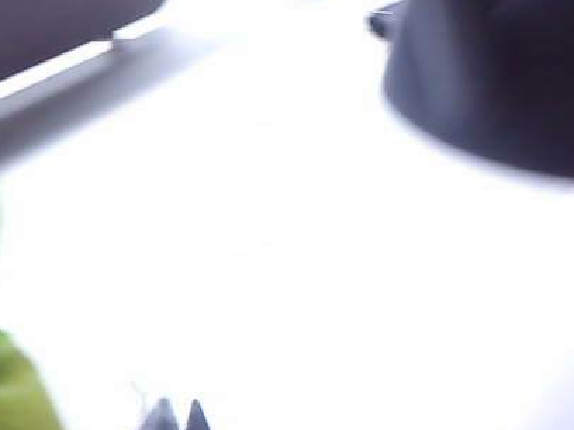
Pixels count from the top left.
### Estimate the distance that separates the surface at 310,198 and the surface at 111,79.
roughly 291 millimeters

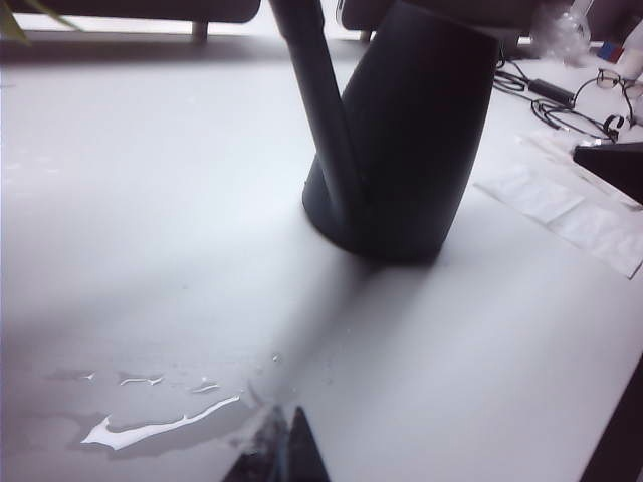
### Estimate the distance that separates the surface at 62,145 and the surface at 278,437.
roughly 306 millimeters

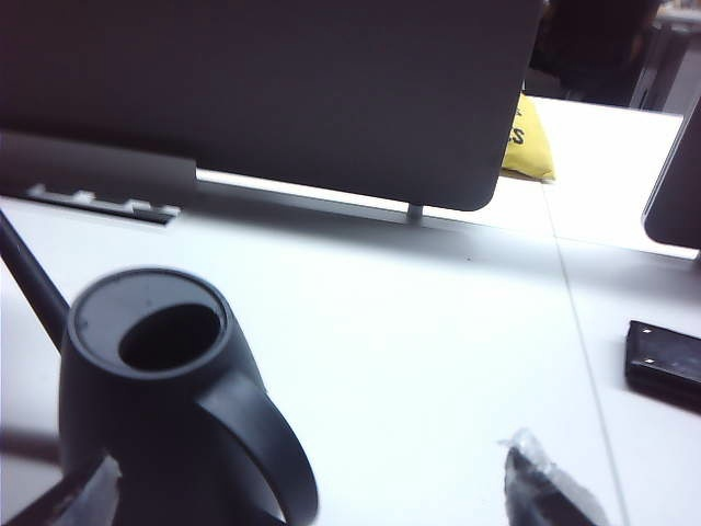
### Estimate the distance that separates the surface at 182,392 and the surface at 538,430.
roughly 316 millimeters

